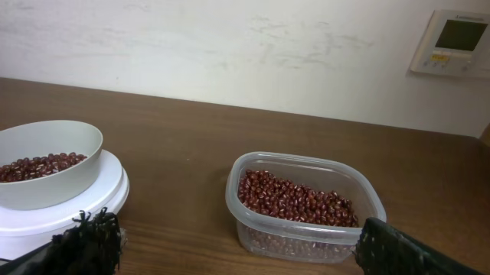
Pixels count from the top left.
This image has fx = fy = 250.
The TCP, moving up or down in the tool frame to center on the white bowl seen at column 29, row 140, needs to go 2.2 inches down.
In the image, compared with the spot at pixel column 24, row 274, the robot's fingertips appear higher.
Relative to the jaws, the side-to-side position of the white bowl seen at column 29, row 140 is 10.2 inches left.
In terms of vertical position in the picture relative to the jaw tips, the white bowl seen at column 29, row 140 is further up.
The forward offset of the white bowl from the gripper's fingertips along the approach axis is 7.7 inches.
